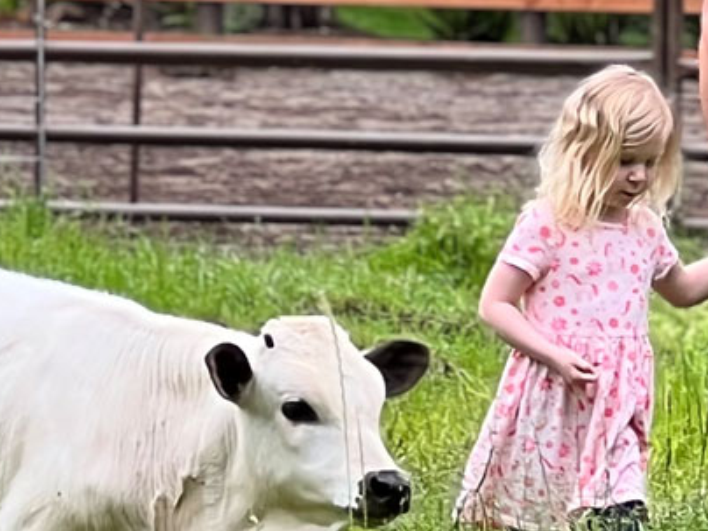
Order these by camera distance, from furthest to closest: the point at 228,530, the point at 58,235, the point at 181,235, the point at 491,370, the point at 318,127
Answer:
the point at 318,127 → the point at 181,235 → the point at 58,235 → the point at 491,370 → the point at 228,530

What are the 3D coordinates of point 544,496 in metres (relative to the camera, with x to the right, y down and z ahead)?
(0.35, 0.43, 9.16)

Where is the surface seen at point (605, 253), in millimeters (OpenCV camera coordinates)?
(470, -23, 9191)

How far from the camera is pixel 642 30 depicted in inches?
1438

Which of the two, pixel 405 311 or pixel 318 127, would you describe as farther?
pixel 318 127

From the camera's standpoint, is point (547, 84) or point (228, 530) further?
point (547, 84)

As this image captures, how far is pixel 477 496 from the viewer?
9189mm

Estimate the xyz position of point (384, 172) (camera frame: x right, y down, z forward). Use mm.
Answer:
(142, -430, 22785)

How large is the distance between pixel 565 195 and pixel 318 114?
16.2 metres

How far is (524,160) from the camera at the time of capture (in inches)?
903

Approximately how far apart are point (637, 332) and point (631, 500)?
35 cm

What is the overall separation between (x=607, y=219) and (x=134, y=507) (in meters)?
1.58

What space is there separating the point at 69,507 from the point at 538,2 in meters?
19.9

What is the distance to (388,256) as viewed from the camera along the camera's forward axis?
16244 mm

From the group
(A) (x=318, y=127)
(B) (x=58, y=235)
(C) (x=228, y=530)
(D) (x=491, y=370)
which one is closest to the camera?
(C) (x=228, y=530)

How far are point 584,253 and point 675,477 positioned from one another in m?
1.13

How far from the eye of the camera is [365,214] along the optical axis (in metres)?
17.8

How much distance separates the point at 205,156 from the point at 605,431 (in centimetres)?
1466

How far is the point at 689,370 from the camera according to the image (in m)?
12.6

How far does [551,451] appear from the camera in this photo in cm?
916

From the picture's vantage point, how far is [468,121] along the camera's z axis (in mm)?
24910

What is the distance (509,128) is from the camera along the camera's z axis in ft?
79.4

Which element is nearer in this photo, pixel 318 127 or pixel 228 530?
pixel 228 530
